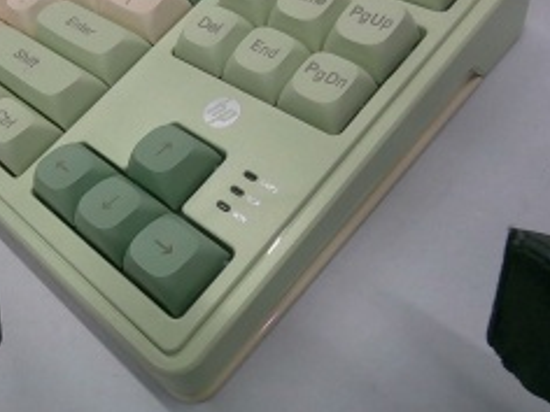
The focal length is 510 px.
- How far does the arrow keys @ (x=127, y=206) lie from the point of view of this shot (cm)? No need to be exact. Answer in JSON.
- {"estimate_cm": 11}
- Does the camera see pixel (x=518, y=361) at a greater distance than pixel (x=259, y=375)? Answer in JSON.
- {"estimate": false}
- How far is pixel (x=171, y=410) from where the picture was taken (cm)? No need to be exact. Answer in JSON.
- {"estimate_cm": 12}
- Pixel (x=40, y=259) is how far from the camera (cm)? No need to be exact. Answer in JSON.
- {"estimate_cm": 12}
- Is pixel (x=50, y=366) nearer the camera than pixel (x=518, y=313) is? Answer in JSON.
- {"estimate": false}
- From the arrow keys @ (x=127, y=206), how far is pixel (x=231, y=354) (cm)? No need to be exact. Answer in JSON.
- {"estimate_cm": 4}
- Quick sanity check: pixel (x=231, y=354) more than 8 centimeters out from the camera? Answer in JSON.
- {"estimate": true}
